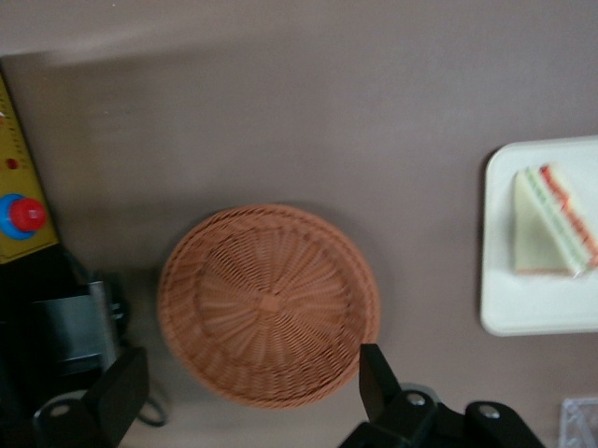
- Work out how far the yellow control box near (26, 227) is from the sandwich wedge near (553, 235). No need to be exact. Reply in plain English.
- approx 0.63 m
